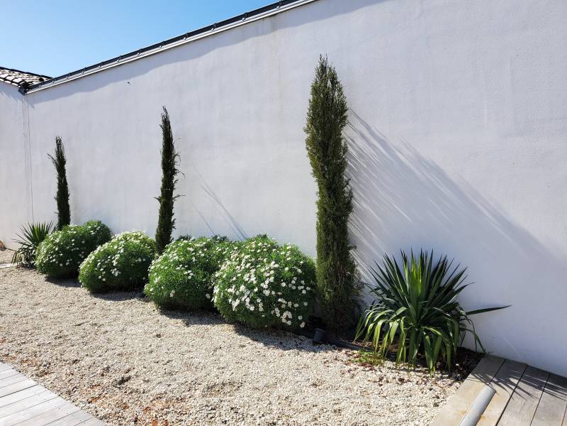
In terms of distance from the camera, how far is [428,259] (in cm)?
421

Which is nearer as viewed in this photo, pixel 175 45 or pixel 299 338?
pixel 299 338

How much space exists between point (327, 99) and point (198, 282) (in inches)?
107

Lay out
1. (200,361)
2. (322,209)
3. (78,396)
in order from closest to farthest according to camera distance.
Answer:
(78,396) < (200,361) < (322,209)

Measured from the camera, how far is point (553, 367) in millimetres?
3557

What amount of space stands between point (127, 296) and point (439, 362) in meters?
4.51

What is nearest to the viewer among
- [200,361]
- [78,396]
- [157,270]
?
[78,396]

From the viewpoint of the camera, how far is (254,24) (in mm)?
5652

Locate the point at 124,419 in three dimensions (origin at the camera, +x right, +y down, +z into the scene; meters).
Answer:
(-1.12, 1.45, 2.90)

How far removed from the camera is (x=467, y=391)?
10.1 ft

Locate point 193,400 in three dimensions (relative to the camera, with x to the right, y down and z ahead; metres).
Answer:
(-0.67, 1.41, 3.10)

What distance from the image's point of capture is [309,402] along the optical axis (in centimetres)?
307

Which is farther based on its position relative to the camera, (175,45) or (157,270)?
(175,45)

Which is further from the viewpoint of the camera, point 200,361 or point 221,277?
point 221,277

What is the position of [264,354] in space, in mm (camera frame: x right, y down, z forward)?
(-182, 1368, 3996)

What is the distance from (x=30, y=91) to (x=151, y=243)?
5863 mm

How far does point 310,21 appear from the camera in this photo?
5055 mm

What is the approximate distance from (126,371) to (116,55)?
6.32 m

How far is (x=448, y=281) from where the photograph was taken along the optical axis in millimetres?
4027

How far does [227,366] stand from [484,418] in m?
2.08

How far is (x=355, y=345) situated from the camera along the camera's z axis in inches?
166

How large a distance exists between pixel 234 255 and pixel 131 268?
81.0 inches

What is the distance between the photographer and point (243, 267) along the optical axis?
482cm
